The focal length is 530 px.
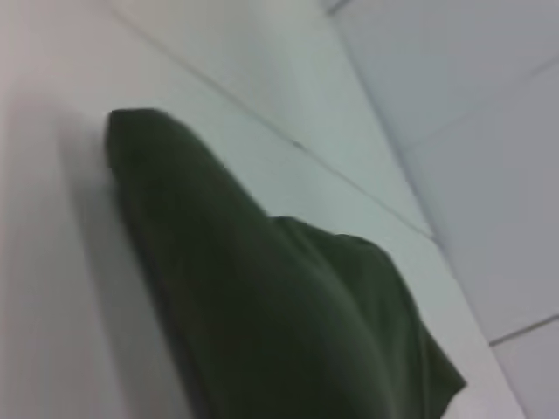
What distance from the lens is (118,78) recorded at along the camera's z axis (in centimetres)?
31.6

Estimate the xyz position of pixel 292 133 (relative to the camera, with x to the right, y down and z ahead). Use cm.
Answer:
(1.9, -8.1, 53.5)

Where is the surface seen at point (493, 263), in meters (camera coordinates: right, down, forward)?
(0.339, 0.078, 0.830)

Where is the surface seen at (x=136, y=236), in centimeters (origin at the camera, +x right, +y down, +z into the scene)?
(-6.5, 1.1, 25.4)

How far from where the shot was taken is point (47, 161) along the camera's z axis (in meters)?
0.232

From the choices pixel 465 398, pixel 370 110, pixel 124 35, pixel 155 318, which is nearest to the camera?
pixel 155 318

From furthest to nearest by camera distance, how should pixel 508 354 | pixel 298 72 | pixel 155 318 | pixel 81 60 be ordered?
1. pixel 508 354
2. pixel 298 72
3. pixel 81 60
4. pixel 155 318

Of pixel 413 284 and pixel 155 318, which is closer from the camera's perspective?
pixel 155 318

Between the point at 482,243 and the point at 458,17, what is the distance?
40.8 cm

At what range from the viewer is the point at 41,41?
0.892 feet

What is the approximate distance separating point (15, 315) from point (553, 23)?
922mm

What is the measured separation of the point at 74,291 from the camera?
206 millimetres

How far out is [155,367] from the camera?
22.1 cm

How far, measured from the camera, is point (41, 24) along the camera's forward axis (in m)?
0.279

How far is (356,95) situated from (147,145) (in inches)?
28.83

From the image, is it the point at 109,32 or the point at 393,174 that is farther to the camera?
the point at 393,174

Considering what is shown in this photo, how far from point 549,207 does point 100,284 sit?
75.7cm

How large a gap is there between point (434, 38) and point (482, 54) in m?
0.096

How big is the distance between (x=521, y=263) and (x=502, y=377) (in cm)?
17.1

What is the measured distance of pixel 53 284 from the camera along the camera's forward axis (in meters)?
0.200

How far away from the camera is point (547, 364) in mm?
760

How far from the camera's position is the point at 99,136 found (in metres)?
0.271

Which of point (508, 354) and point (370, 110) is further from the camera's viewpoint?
point (370, 110)
